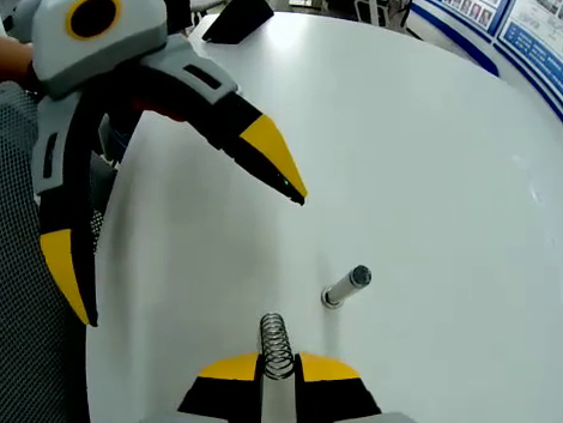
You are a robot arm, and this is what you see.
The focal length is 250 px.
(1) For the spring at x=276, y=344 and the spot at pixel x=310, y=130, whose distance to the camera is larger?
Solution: spot at pixel x=310, y=130
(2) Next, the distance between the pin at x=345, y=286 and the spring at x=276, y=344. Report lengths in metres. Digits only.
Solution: 0.050
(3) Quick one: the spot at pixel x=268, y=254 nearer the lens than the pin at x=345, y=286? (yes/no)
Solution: No
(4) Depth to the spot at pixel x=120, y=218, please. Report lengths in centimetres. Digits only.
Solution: 19.0
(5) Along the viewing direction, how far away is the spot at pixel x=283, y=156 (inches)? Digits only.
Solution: 4.9
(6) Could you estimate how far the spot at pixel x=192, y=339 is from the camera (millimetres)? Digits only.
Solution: 150
